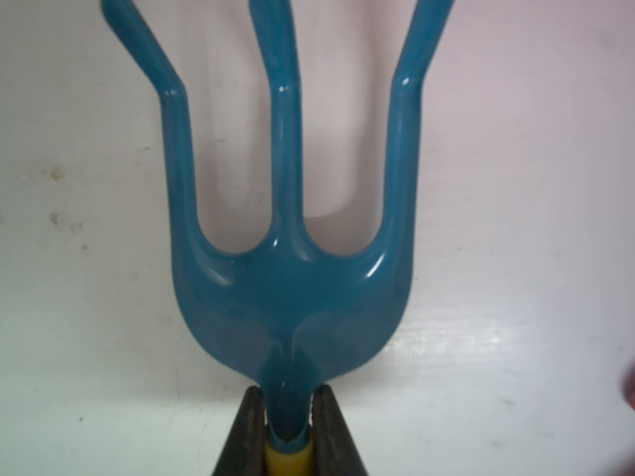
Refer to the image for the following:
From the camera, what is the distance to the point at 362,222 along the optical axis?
0.299 feet

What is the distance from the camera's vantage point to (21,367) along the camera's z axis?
102 millimetres

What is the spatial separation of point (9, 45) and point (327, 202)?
0.111 meters

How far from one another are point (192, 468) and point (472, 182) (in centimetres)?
14.2

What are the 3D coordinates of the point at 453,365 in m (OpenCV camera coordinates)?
(0.045, 0.040, 0.102)

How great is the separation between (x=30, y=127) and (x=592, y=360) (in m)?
0.198

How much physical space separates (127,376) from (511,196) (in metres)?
0.144

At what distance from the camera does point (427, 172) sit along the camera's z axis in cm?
8.8

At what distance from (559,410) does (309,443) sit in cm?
9.2

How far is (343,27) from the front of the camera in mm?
80

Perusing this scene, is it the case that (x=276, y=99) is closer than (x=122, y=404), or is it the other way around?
(x=276, y=99)

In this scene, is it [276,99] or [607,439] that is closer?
[276,99]

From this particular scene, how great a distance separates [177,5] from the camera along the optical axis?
0.260 feet

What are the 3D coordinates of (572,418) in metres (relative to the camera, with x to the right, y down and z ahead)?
(0.086, 0.057, 0.105)

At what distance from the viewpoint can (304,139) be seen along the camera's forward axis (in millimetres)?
86

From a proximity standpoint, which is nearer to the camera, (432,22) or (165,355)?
(432,22)

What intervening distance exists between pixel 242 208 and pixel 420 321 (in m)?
0.068

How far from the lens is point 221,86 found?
83mm

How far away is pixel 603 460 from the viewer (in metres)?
0.109

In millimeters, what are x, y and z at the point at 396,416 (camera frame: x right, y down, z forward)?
(28, 60, 106)

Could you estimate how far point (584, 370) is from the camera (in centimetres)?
10.2
